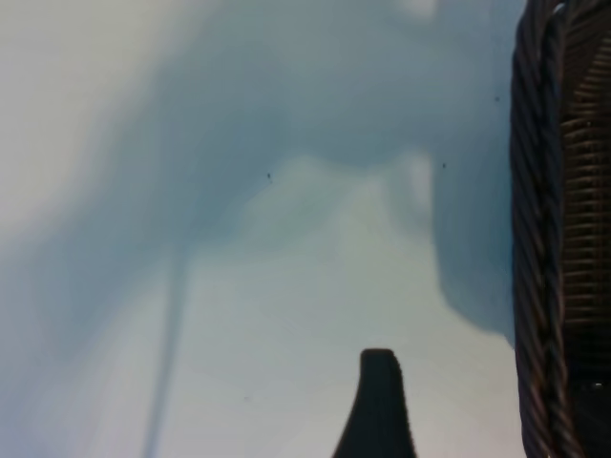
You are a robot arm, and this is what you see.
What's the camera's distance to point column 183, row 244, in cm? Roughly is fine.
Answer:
21 centimeters
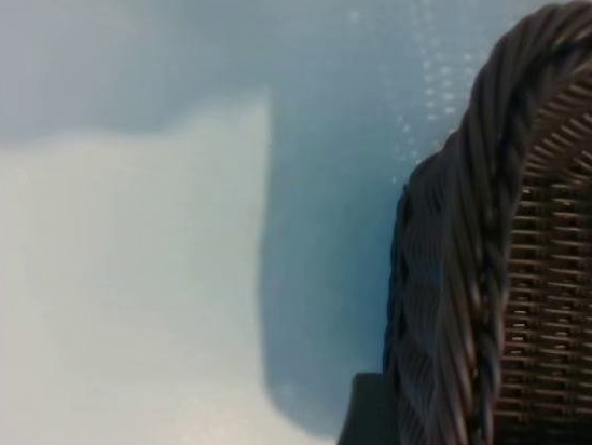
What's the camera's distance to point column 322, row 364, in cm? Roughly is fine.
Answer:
19 centimeters
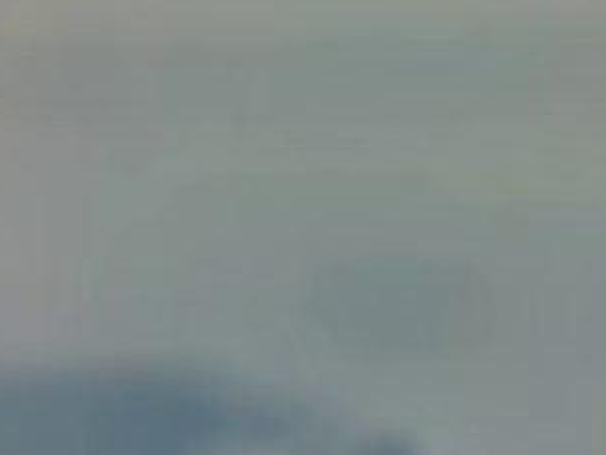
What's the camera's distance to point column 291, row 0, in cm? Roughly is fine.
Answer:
27 centimeters
